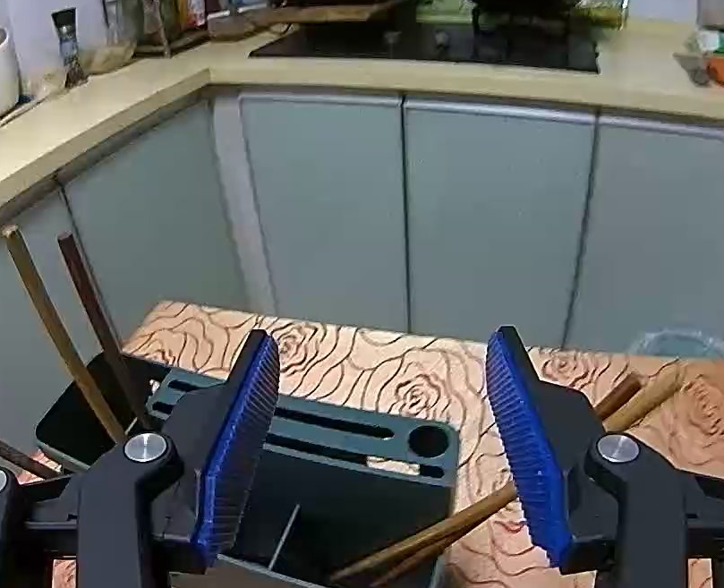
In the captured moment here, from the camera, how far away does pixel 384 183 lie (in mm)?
1112

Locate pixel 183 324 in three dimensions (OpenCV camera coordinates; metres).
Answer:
(-0.192, 0.037, 0.577)

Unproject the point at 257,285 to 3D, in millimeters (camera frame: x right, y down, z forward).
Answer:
(-275, -18, 1436)

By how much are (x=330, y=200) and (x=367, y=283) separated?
0.224 metres

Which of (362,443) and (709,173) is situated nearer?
(362,443)

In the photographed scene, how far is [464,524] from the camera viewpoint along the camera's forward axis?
229 mm

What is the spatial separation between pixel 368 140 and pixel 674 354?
783 mm

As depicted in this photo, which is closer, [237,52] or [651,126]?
[651,126]

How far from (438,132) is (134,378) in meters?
0.829

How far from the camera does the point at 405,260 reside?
47.84 inches

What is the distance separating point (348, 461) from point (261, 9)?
139.0 centimetres

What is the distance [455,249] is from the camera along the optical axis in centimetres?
115.0

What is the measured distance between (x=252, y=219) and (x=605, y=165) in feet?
2.653

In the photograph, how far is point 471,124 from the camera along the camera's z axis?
971mm

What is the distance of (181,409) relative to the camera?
98mm

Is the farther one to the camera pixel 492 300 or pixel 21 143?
pixel 492 300

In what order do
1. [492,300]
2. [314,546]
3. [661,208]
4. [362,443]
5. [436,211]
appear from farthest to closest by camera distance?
1. [492,300]
2. [436,211]
3. [661,208]
4. [314,546]
5. [362,443]

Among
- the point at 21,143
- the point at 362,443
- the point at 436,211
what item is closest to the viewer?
the point at 362,443

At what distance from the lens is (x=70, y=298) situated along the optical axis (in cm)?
87.0

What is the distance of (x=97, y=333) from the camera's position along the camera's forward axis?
23.2 centimetres

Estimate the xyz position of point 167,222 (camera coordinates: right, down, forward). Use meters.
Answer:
(-0.406, -0.140, 1.096)

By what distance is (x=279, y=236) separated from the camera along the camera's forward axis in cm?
130.4

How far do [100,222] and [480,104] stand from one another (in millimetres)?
722
